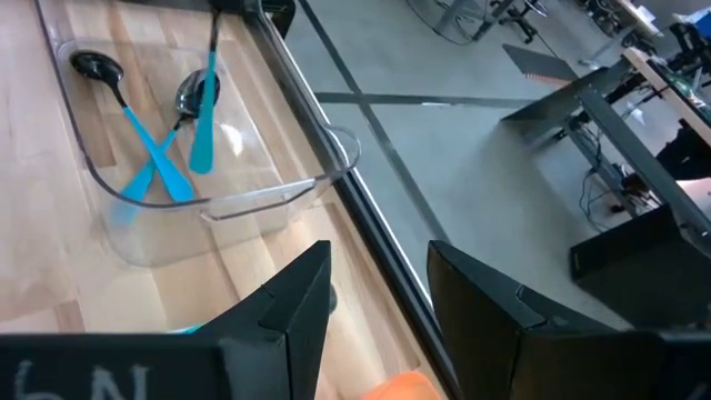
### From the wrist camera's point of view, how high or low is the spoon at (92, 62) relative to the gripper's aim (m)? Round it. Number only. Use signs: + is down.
-0.06

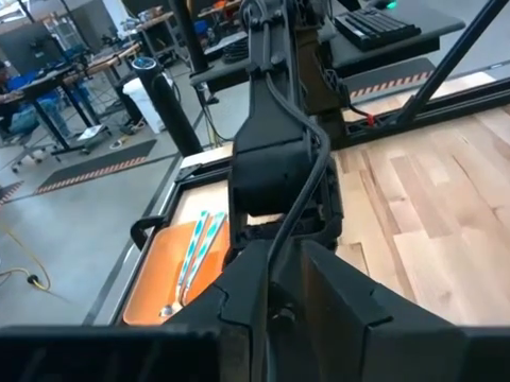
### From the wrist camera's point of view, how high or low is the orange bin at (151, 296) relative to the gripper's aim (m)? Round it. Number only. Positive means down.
0.26

